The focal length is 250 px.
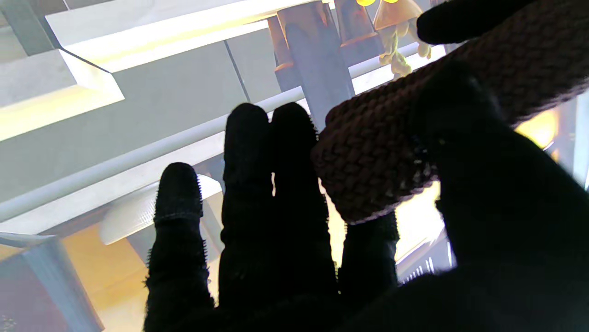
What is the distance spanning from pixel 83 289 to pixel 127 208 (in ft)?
0.36

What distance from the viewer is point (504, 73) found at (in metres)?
0.09

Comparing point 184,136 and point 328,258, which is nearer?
point 328,258

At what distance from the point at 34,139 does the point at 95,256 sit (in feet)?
0.48

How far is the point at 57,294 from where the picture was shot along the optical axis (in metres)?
0.29

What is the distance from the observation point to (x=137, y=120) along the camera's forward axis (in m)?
0.30

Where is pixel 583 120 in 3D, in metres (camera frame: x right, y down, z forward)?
(0.928, -0.146, 0.786)

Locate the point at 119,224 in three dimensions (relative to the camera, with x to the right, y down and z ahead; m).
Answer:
(-0.213, 0.072, 0.305)

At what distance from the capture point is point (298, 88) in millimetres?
369

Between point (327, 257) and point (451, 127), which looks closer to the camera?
point (451, 127)

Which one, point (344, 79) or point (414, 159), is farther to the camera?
point (344, 79)

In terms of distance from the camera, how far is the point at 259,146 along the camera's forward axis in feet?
0.33

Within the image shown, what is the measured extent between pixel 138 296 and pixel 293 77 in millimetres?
363

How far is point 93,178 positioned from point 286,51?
289 millimetres

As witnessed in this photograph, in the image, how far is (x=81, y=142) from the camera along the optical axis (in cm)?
27.8

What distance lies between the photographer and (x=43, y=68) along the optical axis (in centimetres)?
25.7

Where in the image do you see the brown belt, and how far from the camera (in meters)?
(378, 166), 0.087 meters

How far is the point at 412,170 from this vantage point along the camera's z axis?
85mm
